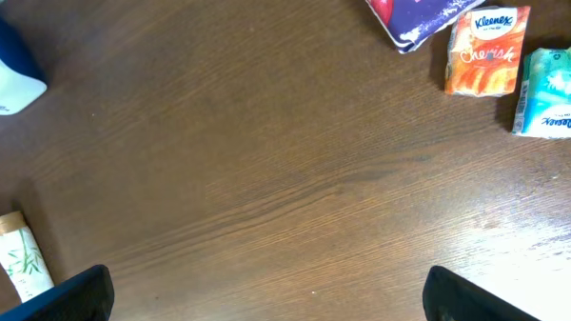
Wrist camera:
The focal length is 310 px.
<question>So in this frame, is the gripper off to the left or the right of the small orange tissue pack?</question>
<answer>left</answer>
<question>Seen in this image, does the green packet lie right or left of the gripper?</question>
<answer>right</answer>
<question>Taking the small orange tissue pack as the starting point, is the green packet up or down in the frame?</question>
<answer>down</answer>
